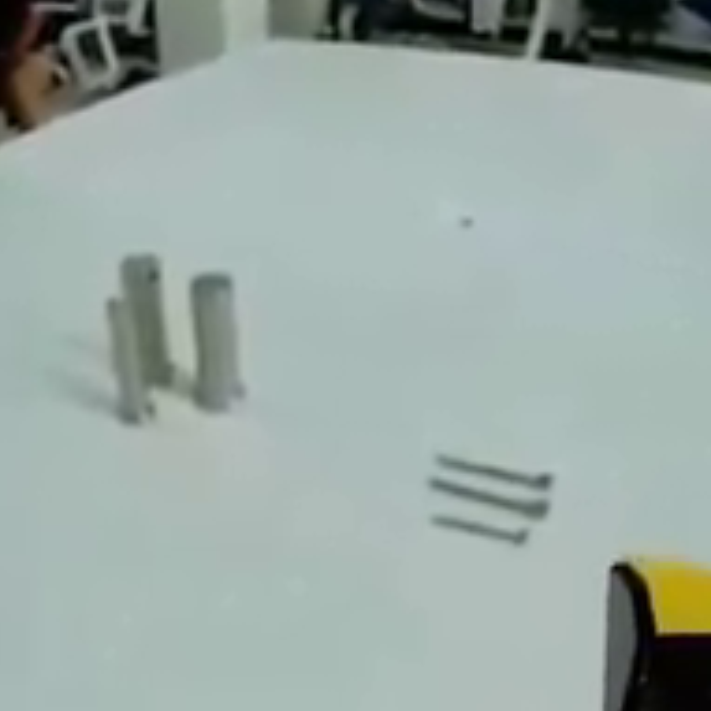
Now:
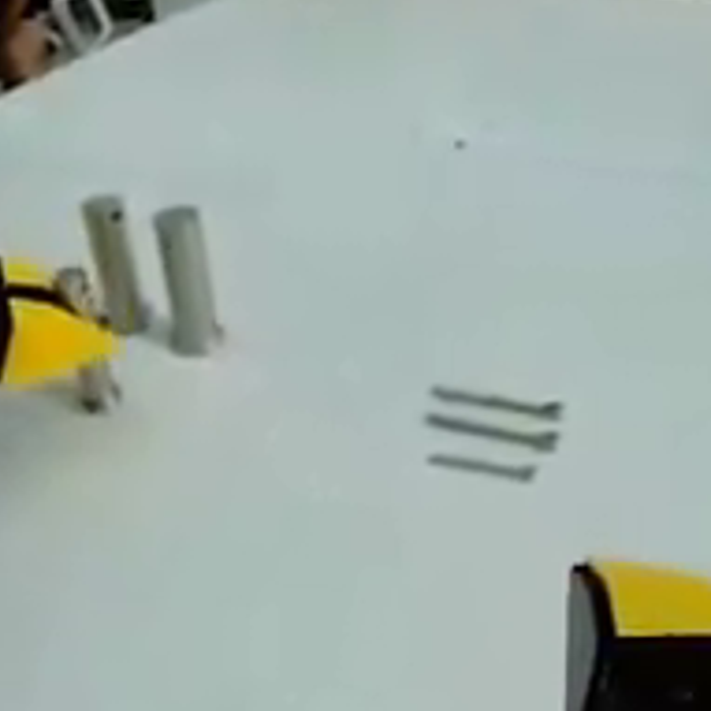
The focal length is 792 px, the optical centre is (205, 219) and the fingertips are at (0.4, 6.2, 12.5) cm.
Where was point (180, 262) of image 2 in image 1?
[209, 324]
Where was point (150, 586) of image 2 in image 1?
[170, 620]
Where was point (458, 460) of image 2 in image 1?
[457, 522]
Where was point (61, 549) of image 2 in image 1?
[83, 582]
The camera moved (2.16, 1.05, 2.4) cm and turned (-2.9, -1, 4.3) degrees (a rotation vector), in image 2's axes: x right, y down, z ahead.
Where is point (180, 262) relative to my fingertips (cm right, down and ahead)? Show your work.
Match in image 1: (209, 324)
Lens distortion: small
Corrected for the turn = (209, 324) rotated by (2.9, 1, -4.3) degrees = (229, 282)
Parallax in x = 229 − 180 = 49 px
Pixels from centre = 229 − 205 = 24 px
Depth = (focal length × move right − pixels from centre × move ahead) ÷ parallax = (792 × 2.16 − 24 × 2.4) ÷ 49 = (1710.72 − 57.6) ÷ 49 = 1653.12 ÷ 49 = 33.7 cm
Right of the camera = (x − centre x) × depth ÷ focal length = (180 − 205) × 33.7 ÷ 792 = -1.1 cm
Down from the camera = (y − centre y) × depth ÷ focal length = (262 − 219) × 33.7 ÷ 792 = 1.8 cm
Offset = (right, down, depth) − fingertips = (-1.1, 1.8, 33.7) − (0.4, 6.2, 12.5) = (-1.5, -4.4, 21.2) cm
Between the fingers? no
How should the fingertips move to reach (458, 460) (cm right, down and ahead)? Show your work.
Match in image 1: (457, 522)
Lens distortion: too large to triangulate
Depth ≈ 26.3 cm
Right of the camera ≈ 9.0 cm
Down from the camera ≈ 8.6 cm
Offset = (right, down, depth) − fingertips = (9.0, 8.6, 26.3) − (0.4, 6.2, 12.5) = (8.6, 2.4, 13.8) cm
Between the fingers? no
